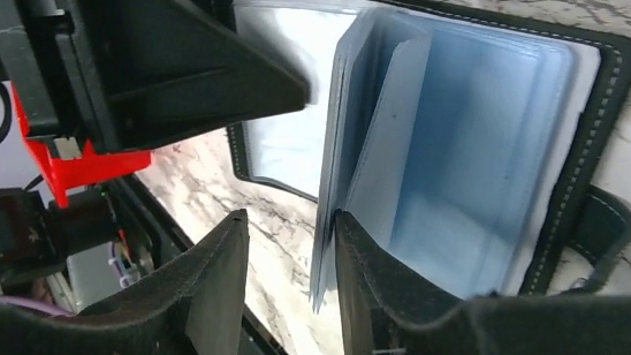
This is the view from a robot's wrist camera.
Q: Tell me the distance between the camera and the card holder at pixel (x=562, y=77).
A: About 122 mm.
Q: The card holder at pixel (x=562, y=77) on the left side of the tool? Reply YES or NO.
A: NO.
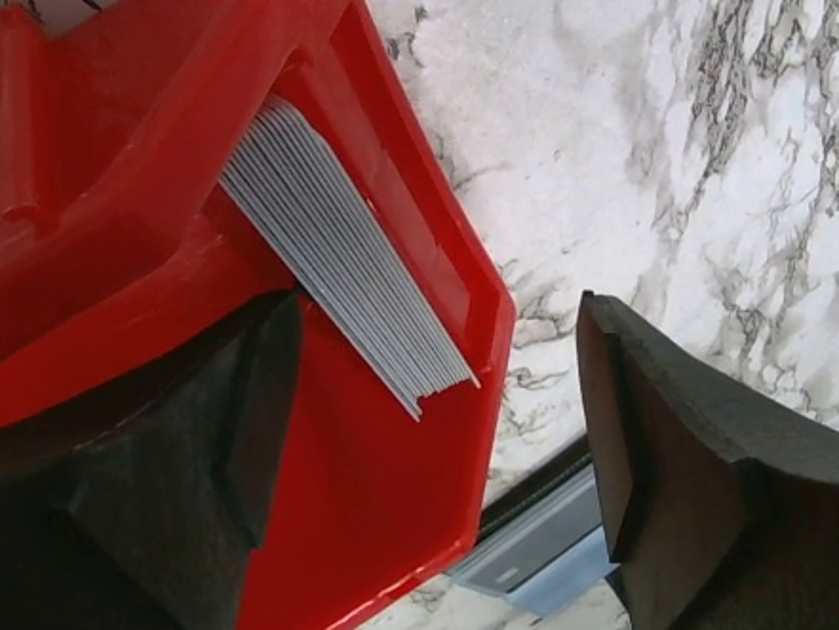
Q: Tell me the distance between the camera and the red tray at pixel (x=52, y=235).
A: About 78 mm.
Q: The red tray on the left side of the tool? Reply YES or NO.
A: YES.
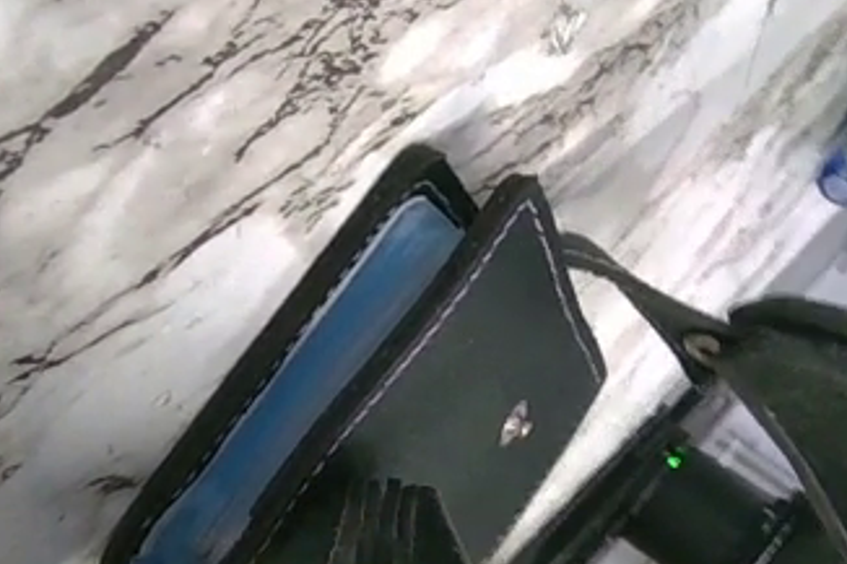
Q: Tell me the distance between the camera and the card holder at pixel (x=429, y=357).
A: About 151 mm.
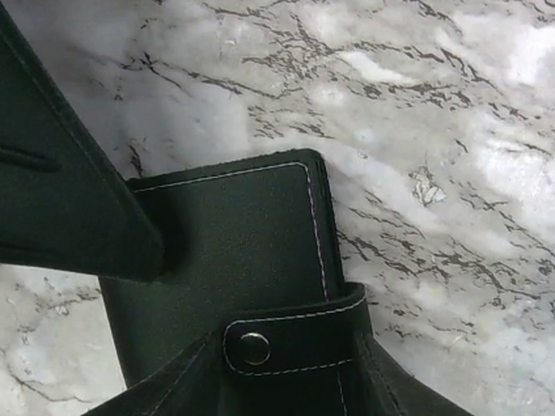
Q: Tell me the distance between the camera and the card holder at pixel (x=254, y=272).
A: About 149 mm.
